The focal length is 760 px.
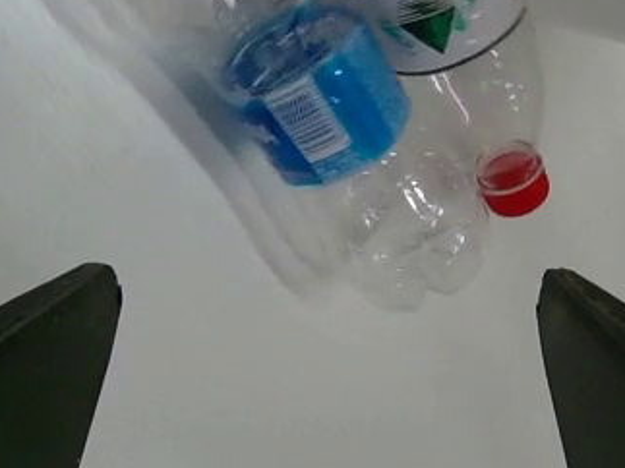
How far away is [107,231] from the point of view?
28.1cm

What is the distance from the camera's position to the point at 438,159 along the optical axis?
1.205ft

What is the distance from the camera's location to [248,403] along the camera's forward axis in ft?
1.138

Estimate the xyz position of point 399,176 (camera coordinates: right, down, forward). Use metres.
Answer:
(0.042, -0.027, 0.359)

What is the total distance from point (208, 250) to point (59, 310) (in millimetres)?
184

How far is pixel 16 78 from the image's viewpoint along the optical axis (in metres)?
0.246

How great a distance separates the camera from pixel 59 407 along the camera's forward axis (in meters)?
0.127

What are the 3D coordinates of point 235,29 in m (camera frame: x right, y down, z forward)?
(-0.029, -0.077, 0.285)

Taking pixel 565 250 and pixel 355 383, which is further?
pixel 565 250

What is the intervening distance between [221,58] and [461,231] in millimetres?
174

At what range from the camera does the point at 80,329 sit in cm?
13.6

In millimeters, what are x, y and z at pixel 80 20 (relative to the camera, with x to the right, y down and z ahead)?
(-77, -71, 252)

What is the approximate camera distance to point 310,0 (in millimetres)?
272

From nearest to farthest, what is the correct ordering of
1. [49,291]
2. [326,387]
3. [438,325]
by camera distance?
1. [49,291]
2. [326,387]
3. [438,325]

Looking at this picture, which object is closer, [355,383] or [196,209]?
[196,209]

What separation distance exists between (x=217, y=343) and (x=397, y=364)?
11.4cm

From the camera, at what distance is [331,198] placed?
33.9 cm

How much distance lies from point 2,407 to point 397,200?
0.272 meters

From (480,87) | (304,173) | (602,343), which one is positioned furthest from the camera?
(480,87)

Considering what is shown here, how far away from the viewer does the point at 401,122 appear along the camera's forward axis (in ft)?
0.866

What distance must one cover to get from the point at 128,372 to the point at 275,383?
0.075 m

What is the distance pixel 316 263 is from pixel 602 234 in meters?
0.228

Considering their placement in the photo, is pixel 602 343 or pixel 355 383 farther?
pixel 355 383
